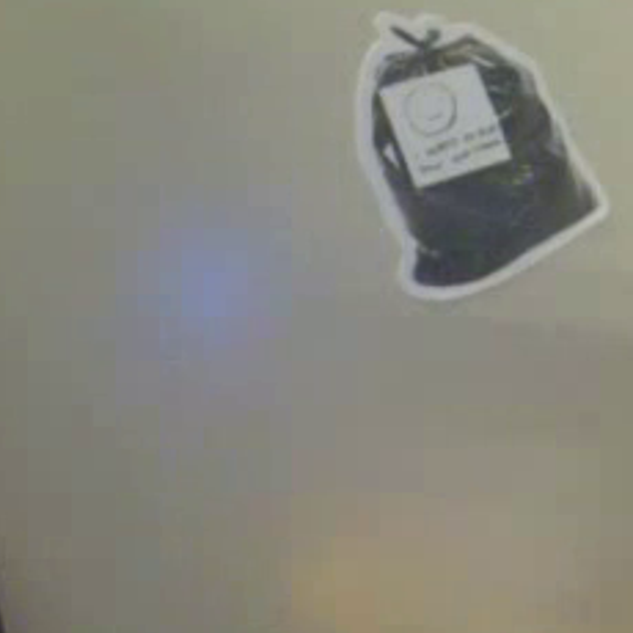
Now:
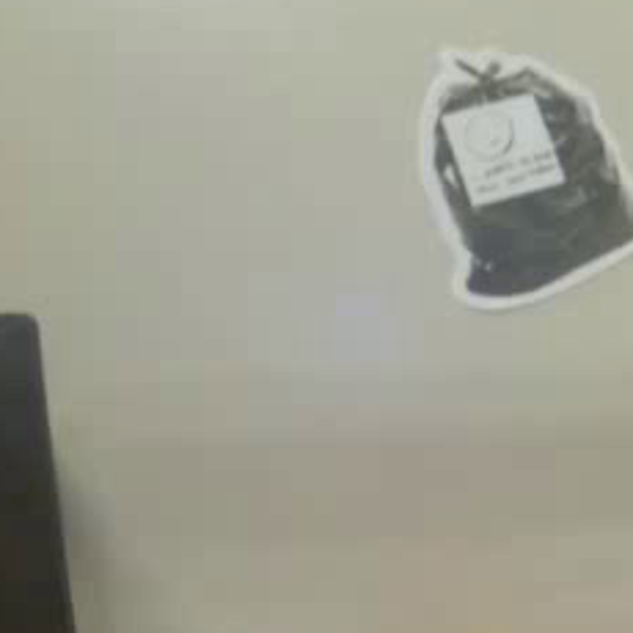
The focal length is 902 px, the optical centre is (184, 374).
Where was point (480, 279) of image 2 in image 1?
[426, 268]
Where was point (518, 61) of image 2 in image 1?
[459, 29]
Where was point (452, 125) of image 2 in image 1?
[390, 98]
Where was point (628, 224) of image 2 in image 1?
[577, 202]
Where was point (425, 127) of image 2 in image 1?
[361, 101]
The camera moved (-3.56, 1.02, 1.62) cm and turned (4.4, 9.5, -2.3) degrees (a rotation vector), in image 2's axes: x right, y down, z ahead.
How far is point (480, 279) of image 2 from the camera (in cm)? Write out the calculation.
Match in image 1: (426, 268)
Lens distortion: too large to triangulate
Depth: about 15.1 cm
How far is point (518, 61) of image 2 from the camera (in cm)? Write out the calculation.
Match in image 1: (459, 29)
Lens distortion: too large to triangulate
Depth: about 15.0 cm
